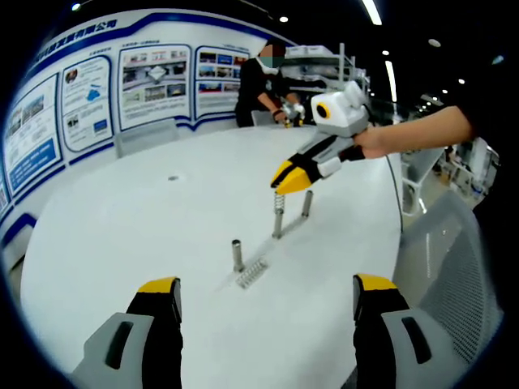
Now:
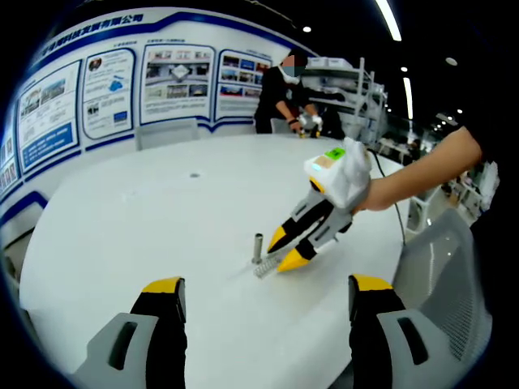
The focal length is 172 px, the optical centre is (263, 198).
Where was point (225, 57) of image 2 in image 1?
[202, 54]
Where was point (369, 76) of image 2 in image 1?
[350, 61]
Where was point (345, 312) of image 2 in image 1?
[346, 314]
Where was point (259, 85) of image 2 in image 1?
[237, 79]
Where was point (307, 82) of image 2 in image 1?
[287, 71]
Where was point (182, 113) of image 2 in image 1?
[161, 115]
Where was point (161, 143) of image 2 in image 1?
[142, 148]
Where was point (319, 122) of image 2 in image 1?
[301, 111]
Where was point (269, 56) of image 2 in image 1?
[246, 49]
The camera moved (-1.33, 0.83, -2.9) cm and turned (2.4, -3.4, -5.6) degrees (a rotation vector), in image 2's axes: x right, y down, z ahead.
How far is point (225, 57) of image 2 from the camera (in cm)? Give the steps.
In image 1: (202, 54)
Lens distortion: too large to triangulate
Depth by eye ≈ 173.5 cm
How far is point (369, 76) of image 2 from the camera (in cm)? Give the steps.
In image 1: (350, 61)
Lens distortion: too large to triangulate
Depth by eye ≈ 173.1 cm
